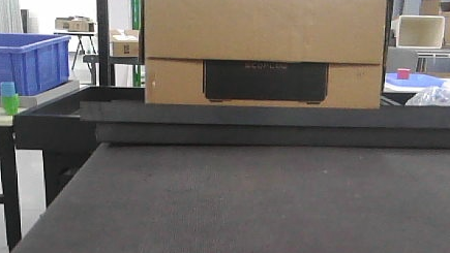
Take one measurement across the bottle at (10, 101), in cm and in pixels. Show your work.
True size ≈ 8.8 cm
Endpoints: (9, 81), (11, 113)
Apparent size = √((11 - 9)² + (113 - 81)²) = 32 px
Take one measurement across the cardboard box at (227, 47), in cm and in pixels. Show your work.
True size ≈ 45.2 cm
Endpoints: (143, 45), (381, 51)
Apparent size = √((381 - 143)² + (51 - 45)²) = 238 px
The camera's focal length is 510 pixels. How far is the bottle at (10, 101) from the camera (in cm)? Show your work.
Distance = focal length × true size / apparent size = 510 × 8.8 / 32 = 140.2 cm
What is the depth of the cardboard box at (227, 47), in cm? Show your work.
Distance = focal length × true size / apparent size = 510 × 45.2 / 238 = 96.9 cm
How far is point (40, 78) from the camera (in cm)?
164.3
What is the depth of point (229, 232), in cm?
59.5
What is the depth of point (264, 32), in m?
0.96
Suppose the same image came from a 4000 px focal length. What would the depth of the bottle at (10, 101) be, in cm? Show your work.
Distance = focal length × true size / apparent size = 4000 × 8.8 / 32 = 1100.0 cm
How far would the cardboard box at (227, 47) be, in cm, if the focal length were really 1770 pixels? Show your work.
Distance = focal length × true size / apparent size = 1770 × 45.2 / 238 = 336.2 cm
